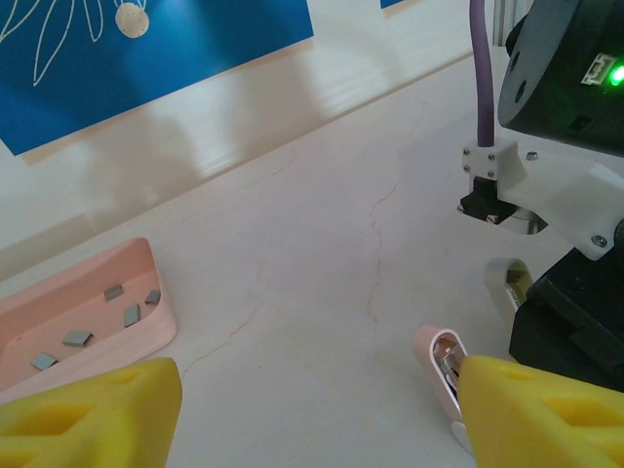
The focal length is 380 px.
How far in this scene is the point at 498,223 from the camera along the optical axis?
20.4 cm

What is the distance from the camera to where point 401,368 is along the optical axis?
0.880 feet

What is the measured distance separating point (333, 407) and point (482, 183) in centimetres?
17.1

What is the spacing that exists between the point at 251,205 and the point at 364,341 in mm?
251

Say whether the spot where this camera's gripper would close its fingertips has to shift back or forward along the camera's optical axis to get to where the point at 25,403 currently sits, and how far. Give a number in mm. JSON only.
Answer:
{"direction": "back", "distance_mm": 24}

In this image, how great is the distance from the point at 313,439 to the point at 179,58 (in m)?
0.46

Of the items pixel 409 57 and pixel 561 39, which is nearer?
pixel 561 39

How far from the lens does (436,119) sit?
54.2 cm

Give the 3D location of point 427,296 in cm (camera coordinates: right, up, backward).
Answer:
(9.3, -5.1, -31.0)

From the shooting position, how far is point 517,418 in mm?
68

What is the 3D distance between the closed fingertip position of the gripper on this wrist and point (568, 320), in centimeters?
12.4

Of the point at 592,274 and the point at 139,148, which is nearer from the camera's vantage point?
the point at 592,274

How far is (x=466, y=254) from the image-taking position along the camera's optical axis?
334 millimetres

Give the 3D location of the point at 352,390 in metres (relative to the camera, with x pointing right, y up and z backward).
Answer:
(0.027, -0.108, -0.264)

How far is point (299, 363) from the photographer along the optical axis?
290mm

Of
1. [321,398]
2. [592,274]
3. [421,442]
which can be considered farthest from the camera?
[321,398]

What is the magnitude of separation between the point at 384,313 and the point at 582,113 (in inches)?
8.94

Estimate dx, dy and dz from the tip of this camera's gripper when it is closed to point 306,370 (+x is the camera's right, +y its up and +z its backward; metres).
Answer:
(-0.006, -0.067, -0.190)

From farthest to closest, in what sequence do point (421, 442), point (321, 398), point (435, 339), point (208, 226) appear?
point (208, 226) → point (321, 398) → point (421, 442) → point (435, 339)

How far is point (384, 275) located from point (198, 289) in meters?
0.18

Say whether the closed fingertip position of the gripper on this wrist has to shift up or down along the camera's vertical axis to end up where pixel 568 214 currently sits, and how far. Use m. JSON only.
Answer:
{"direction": "up", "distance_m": 0.043}

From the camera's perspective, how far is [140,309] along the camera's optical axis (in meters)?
0.38

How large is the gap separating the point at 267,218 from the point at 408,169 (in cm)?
17.8

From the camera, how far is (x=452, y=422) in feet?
0.72

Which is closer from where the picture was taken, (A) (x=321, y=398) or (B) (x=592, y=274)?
(B) (x=592, y=274)

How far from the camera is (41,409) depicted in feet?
0.23

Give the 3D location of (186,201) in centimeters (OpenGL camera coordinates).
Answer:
(-17.3, 4.4, -52.7)
